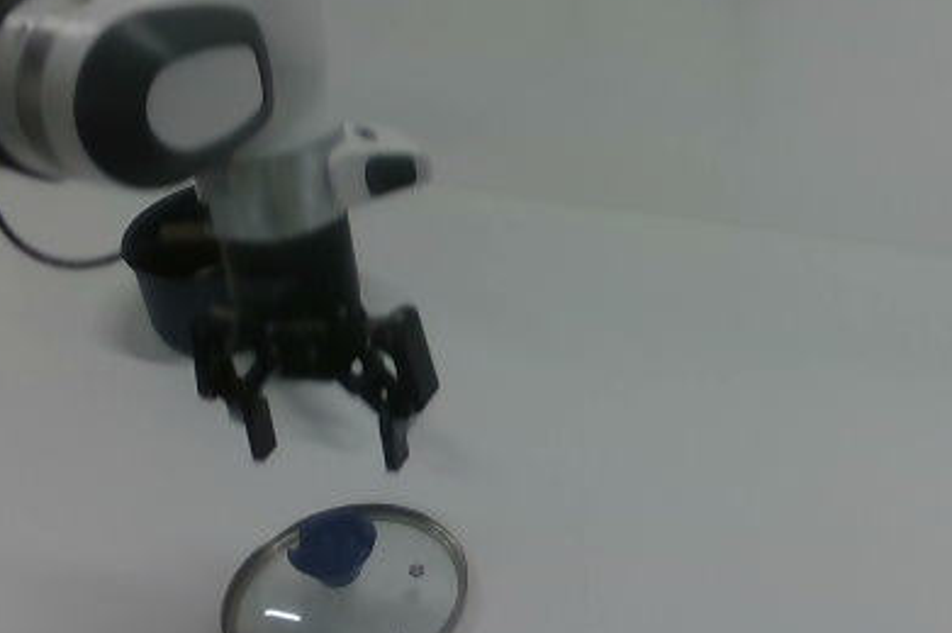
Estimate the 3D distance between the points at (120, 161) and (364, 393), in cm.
22.9
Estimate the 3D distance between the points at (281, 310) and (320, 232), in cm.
4.9
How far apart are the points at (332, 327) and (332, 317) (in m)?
0.007
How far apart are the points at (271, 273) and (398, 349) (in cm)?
8.5
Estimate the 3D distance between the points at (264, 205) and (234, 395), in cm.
15.8
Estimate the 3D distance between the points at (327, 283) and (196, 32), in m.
0.18
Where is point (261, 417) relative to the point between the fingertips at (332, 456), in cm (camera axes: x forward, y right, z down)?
0.3, -4.5, -2.4
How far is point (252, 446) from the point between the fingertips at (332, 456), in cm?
5.1
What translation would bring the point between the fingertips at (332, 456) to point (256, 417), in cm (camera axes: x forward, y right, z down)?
-0.3, -4.7, -2.5
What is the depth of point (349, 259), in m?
0.85
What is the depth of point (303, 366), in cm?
88.1
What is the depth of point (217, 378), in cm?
90.7
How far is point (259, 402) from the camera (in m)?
0.92
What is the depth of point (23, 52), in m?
0.72
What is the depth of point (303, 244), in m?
0.82
